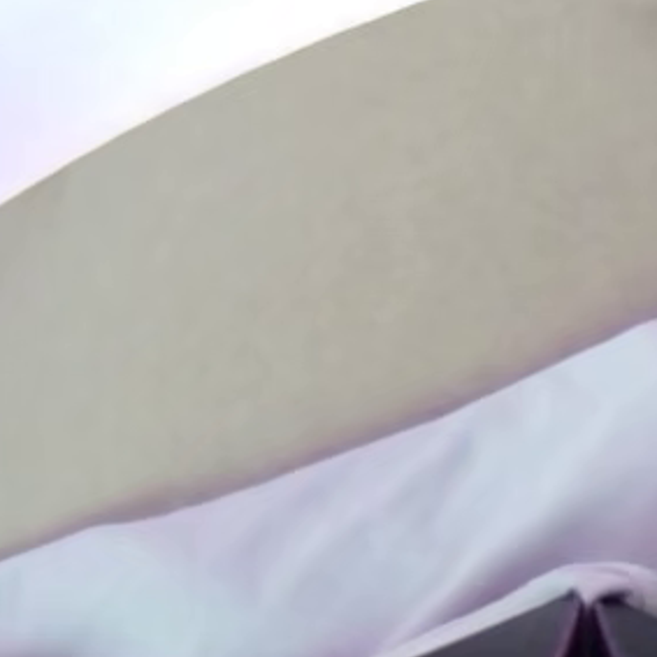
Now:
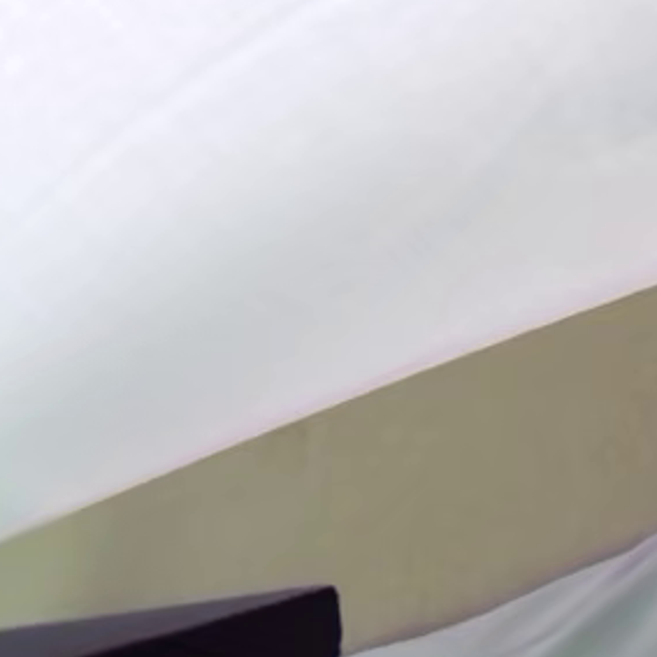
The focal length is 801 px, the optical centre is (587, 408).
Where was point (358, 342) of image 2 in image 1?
[133, 54]
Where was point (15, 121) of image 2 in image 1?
out of view
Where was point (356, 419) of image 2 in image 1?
[127, 163]
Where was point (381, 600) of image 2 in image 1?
[135, 437]
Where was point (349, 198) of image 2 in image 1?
out of view
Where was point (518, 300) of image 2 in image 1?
out of view
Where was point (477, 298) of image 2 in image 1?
out of view
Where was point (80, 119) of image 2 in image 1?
out of view
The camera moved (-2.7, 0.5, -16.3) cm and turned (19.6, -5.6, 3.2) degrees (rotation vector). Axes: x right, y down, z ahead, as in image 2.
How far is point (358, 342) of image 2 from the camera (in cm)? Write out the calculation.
In image 1: (133, 54)
Lens distortion: too large to triangulate
Depth by eye ≈ 50.2 cm
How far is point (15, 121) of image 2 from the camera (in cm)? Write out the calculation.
In image 1: out of view, so can't triangulate
Depth by eye ≈ 31.9 cm
